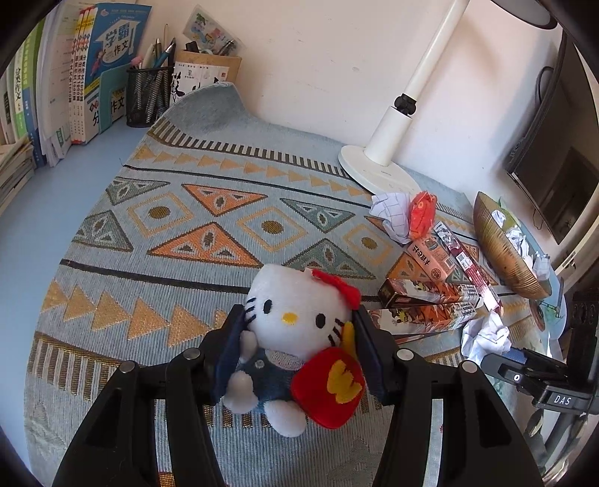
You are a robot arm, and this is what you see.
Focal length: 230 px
Input: I'd like the distance from the camera to the pen holder at pixel (146, 94). Answer in a sentence.
Output: The camera's distance to the pen holder at pixel (146, 94) comes out to 22.9 cm.
Input: The patterned mat at pixel (187, 232) vs the white Hello Kitty plush at pixel (292, 318): is the first one farther from the camera? (Y/N)
Output: Y
Input: Who is nearer to the camera, the point at (230, 405) or the point at (336, 339)? Answer in a sentence.
Output: Between the point at (230, 405) and the point at (336, 339), the one closer to the camera is the point at (230, 405).
Input: Which is the more distant of the point at (266, 232) and the point at (347, 354)? Answer in a sentence.
Output: Of the point at (266, 232) and the point at (347, 354), the camera is farther from the point at (266, 232).
Input: Estimate how far the pen holder at pixel (146, 94) lies from the white Hello Kitty plush at pixel (292, 318) in the physical scene. Answer in a sentence.
Output: The distance separating the white Hello Kitty plush at pixel (292, 318) and the pen holder at pixel (146, 94) is roughly 36.9 cm.
Input: How far back from the lens is the point at (304, 372)? Answer in a sentence.
Output: In camera coordinates, the point at (304, 372) has a depth of 8.4 cm.
